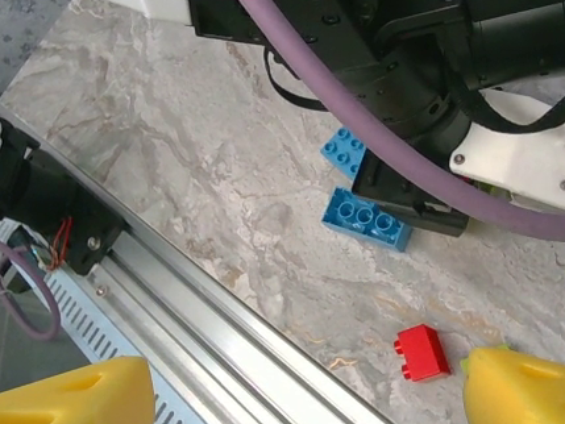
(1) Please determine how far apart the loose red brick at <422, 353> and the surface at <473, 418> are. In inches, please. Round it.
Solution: 10
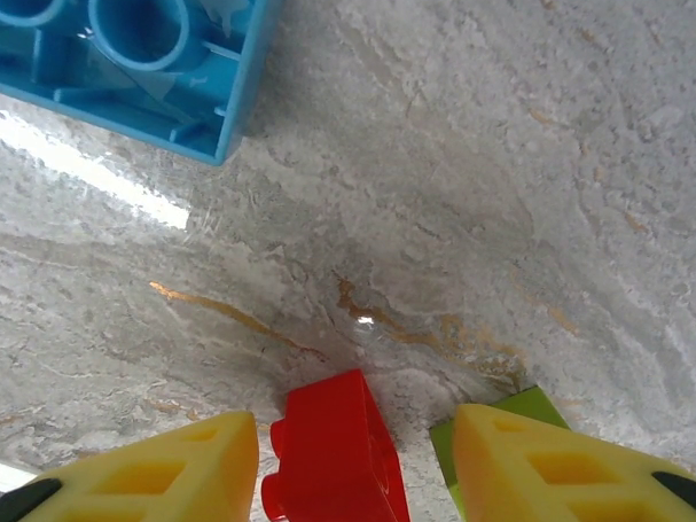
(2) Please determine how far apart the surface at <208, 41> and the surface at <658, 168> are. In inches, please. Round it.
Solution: 4
